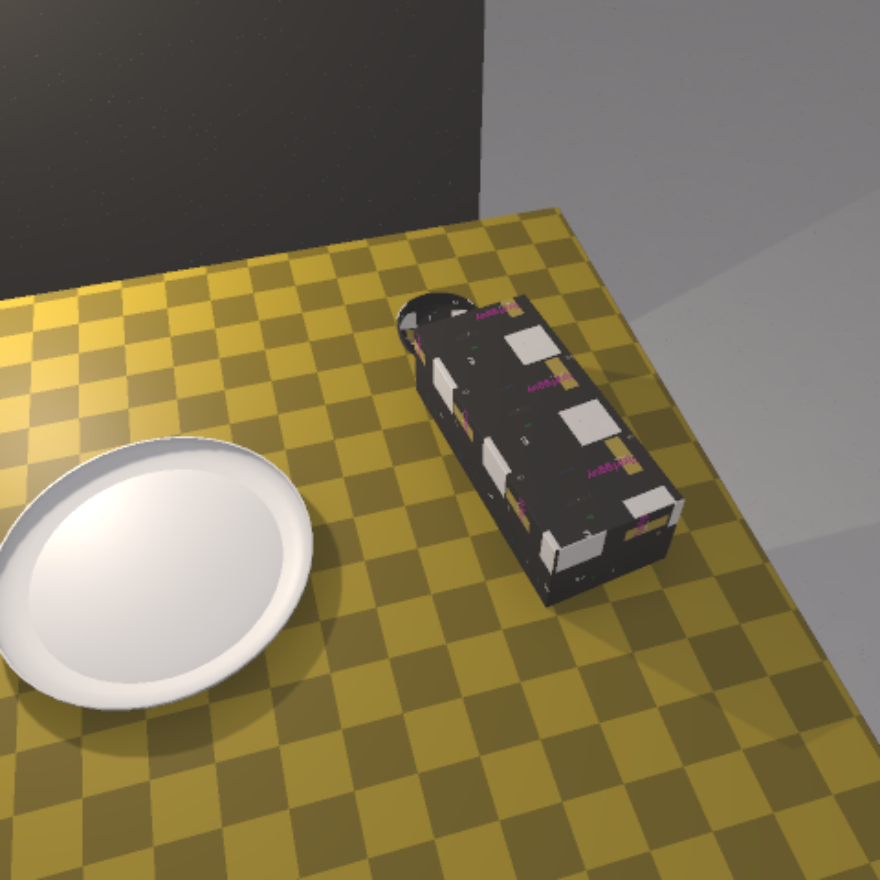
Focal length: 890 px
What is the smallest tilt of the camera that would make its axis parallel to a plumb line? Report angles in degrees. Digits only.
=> 40
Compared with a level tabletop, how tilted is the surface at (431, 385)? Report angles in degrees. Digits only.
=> 90
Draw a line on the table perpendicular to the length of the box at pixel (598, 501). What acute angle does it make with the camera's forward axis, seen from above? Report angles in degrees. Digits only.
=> 66
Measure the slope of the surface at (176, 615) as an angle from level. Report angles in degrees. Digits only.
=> 0
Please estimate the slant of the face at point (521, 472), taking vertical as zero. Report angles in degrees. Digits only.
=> 90
